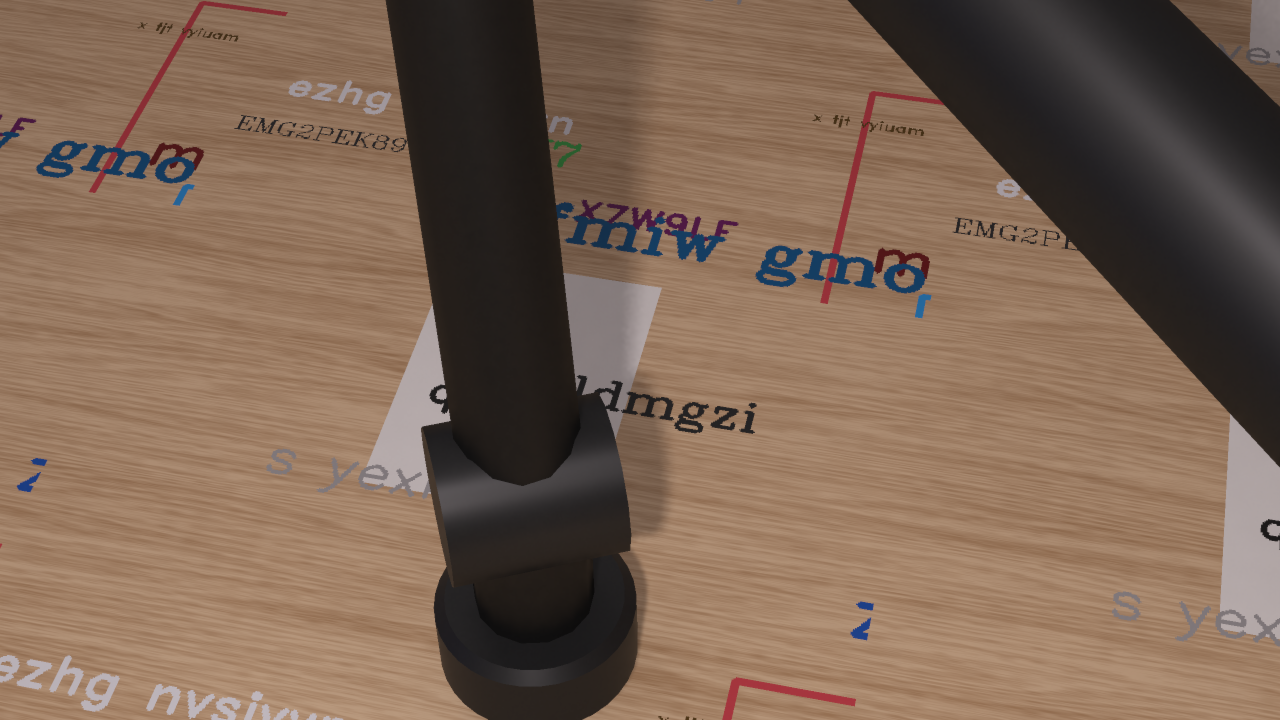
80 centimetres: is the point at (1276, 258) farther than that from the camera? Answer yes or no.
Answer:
no
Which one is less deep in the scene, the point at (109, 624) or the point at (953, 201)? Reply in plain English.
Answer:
Between the point at (953, 201) and the point at (109, 624), the nearer to the camera turns out to be the point at (109, 624).
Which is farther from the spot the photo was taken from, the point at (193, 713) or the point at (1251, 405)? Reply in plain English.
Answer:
Of the point at (193, 713) and the point at (1251, 405), the one with the larger depth is the point at (193, 713).
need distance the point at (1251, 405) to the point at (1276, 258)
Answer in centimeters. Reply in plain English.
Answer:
The distance of the point at (1251, 405) from the point at (1276, 258) is about 2.4 centimetres.
